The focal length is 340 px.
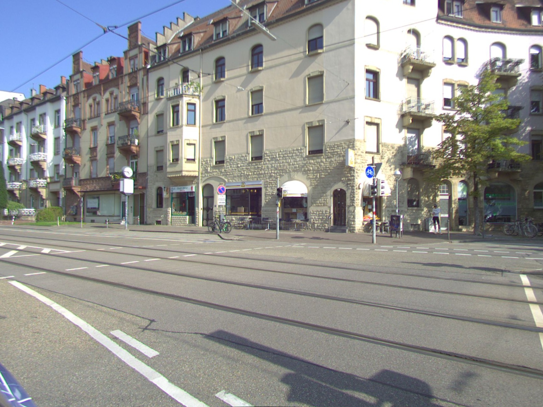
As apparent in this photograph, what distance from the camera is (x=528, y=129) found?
86.0 feet

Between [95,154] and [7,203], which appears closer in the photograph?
[95,154]

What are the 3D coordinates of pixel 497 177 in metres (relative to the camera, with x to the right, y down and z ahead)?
(16.55, -1.88, 25.10)

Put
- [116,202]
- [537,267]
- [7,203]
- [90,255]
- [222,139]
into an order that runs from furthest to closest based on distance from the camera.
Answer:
[7,203] > [116,202] > [222,139] > [90,255] > [537,267]

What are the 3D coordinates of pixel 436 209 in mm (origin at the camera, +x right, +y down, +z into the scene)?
(10654, 366, 22054)

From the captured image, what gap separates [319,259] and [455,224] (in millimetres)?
18807

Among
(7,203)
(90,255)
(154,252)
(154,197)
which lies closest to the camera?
(90,255)

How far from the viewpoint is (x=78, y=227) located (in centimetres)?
3409

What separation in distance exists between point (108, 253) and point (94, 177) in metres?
30.7

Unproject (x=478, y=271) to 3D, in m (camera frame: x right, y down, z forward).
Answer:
(4.91, 1.58, 8.15)

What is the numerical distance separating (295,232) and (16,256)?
15448 mm

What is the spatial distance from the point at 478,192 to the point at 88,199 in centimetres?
3903

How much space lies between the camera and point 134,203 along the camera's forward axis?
3452 centimetres

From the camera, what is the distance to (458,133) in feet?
70.8

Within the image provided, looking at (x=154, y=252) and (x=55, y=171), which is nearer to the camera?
(x=154, y=252)

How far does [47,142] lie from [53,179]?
4903 millimetres

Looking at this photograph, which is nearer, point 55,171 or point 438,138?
point 438,138

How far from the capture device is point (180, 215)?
30.2 m

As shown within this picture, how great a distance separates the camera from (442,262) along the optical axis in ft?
32.2

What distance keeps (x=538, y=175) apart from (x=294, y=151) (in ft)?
62.0

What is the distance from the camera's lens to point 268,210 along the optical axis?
2514 centimetres

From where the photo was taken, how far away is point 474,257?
10882mm

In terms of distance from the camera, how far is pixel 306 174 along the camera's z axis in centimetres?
2347
